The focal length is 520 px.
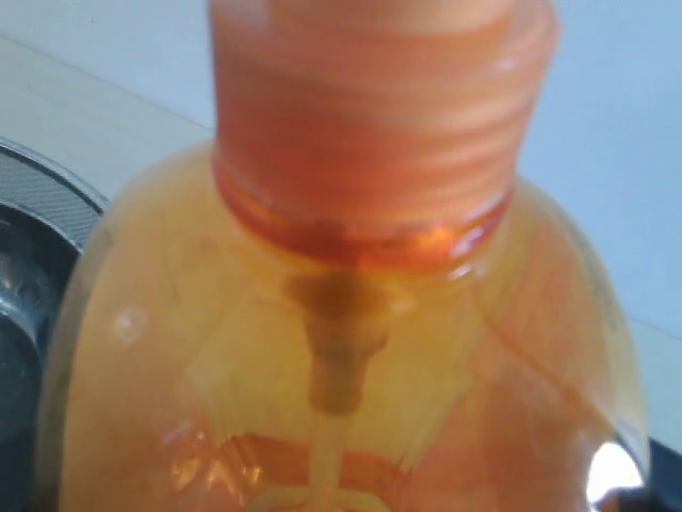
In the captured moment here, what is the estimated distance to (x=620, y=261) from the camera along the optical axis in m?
0.448

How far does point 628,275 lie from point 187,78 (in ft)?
1.327

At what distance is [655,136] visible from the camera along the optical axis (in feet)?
1.259

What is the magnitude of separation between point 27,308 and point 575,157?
371mm

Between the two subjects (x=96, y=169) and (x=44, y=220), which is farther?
(x=96, y=169)

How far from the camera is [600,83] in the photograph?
0.370 m

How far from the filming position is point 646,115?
37.7cm

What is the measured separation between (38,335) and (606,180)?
15.40 inches

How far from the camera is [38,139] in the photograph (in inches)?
14.17

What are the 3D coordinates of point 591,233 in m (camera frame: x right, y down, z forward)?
(0.209, 0.000, 0.438)

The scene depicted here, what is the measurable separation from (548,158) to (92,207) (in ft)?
1.073

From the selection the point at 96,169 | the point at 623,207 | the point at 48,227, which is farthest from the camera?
the point at 623,207

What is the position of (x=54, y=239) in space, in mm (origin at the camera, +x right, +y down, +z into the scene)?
(-117, 3, 217)

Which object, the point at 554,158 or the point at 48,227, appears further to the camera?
the point at 554,158

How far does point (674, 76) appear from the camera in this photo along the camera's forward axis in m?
0.358

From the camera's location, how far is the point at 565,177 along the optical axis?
0.415 m

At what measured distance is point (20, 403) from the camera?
20.5 cm

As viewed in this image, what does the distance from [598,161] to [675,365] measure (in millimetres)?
195

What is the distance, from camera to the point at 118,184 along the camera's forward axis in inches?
14.05

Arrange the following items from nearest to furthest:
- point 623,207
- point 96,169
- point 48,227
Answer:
point 48,227 → point 96,169 → point 623,207

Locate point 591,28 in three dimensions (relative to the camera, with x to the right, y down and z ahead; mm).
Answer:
(167, -136, 351)

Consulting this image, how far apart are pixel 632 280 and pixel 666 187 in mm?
91
